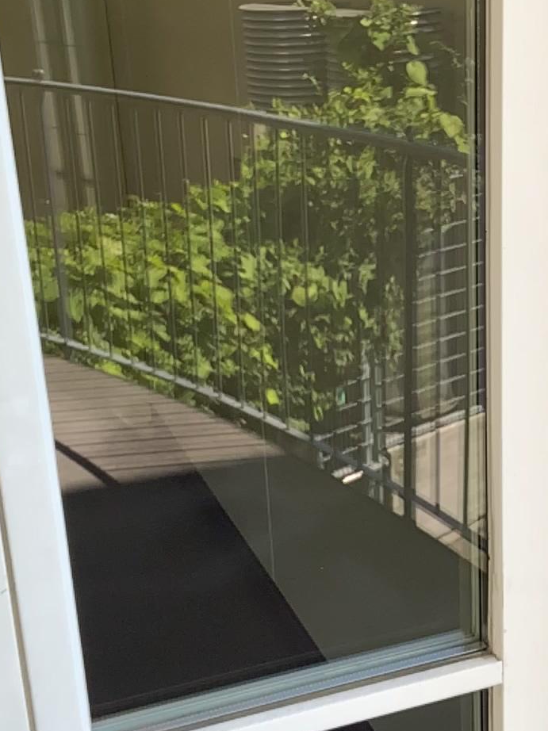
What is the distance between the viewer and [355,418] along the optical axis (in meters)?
2.25

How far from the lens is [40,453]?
0.93 metres

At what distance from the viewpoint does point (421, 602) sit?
7.18 feet

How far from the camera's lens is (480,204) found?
101cm

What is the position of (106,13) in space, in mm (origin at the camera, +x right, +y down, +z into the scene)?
(-507, -1069, 3911)

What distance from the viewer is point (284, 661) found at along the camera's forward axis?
2936 millimetres

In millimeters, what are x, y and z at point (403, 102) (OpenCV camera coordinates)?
(184, -373, 1796)

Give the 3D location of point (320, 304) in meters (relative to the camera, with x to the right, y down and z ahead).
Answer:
(0.08, -0.11, 2.29)

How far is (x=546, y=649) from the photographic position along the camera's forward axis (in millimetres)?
1130

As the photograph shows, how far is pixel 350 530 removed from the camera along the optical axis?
235 cm

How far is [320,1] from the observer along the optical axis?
213cm

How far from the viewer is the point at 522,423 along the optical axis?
1.05m

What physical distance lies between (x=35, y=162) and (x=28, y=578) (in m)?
3.06
